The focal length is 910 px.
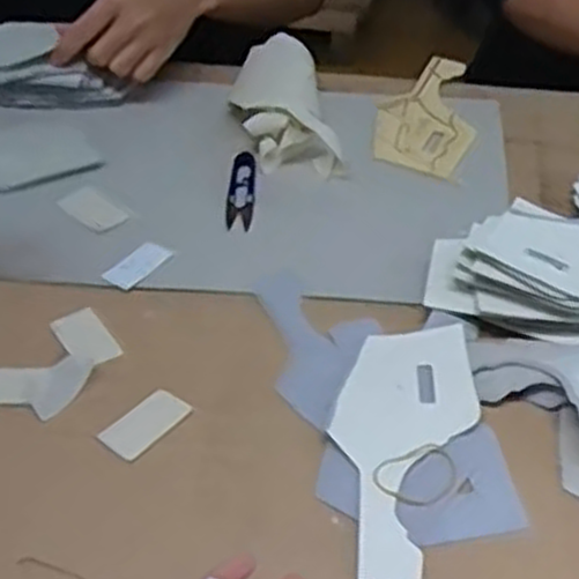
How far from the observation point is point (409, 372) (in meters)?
0.608

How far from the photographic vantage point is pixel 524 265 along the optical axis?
2.120 ft

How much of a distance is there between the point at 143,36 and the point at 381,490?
46.7 centimetres

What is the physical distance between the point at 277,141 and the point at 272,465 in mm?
323

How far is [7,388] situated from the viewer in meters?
0.614

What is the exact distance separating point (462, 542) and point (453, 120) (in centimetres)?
44.3

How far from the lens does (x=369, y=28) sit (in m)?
2.398

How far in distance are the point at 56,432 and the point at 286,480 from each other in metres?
0.149

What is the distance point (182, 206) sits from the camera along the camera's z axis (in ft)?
2.454

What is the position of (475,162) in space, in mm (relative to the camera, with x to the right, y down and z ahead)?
(166, -112, 800)

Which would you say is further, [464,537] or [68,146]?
[68,146]

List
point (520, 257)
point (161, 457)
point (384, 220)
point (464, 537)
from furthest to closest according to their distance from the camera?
1. point (384, 220)
2. point (520, 257)
3. point (161, 457)
4. point (464, 537)

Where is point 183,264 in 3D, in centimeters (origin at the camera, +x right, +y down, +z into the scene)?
(-7.8, -1.8, 70.7)

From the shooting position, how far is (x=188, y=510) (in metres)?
0.543

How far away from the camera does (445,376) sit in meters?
0.607

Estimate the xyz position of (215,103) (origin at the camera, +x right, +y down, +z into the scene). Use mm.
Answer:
(-64, -168, 857)

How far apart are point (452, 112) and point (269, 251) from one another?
0.247m

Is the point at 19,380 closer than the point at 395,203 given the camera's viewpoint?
Yes

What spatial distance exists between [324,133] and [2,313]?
313 millimetres

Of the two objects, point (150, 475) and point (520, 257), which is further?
point (520, 257)

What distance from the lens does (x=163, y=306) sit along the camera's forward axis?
0.684m

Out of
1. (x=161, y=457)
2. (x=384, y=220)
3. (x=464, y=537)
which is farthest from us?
(x=384, y=220)

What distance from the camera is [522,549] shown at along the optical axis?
20.24 inches
